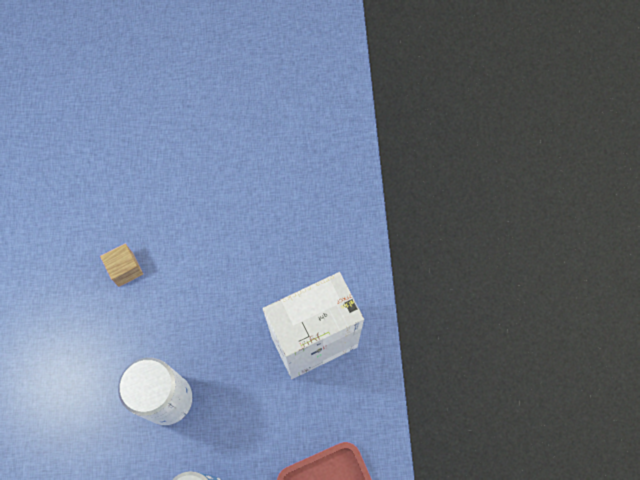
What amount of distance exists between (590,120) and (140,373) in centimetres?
144.1

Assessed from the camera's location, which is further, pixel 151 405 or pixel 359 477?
pixel 359 477

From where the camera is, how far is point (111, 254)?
37.70 inches

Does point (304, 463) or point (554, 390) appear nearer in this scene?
point (304, 463)

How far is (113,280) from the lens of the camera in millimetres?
952

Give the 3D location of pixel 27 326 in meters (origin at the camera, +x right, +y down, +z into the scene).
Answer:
(-0.395, 0.117, 0.963)

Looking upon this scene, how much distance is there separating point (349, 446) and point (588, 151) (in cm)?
121.9

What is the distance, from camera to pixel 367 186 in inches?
40.61

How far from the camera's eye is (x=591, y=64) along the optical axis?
6.231 ft

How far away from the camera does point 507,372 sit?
5.323 feet

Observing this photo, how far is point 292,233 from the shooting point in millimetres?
1007

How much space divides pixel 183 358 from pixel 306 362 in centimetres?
17.9

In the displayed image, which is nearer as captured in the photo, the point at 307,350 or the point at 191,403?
the point at 307,350

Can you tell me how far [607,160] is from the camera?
180.3 cm

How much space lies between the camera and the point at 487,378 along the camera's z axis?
1618mm

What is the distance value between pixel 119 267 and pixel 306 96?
378mm

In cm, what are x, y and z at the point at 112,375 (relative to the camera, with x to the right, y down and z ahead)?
(-27.3, 17.9, 94.0)
